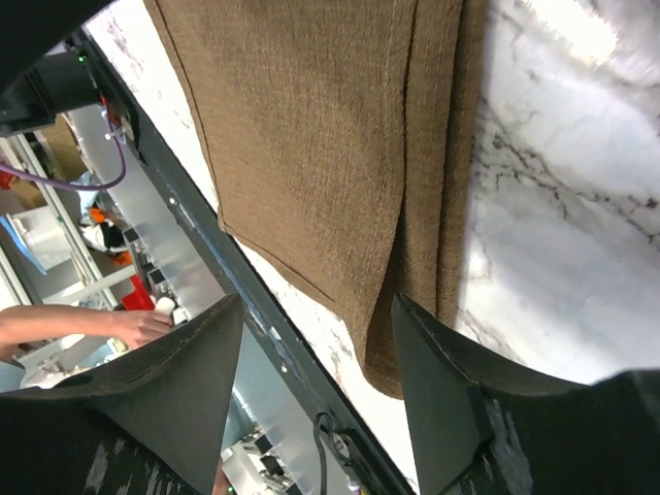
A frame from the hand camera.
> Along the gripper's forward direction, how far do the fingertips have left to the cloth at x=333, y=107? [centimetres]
7.3 cm more.
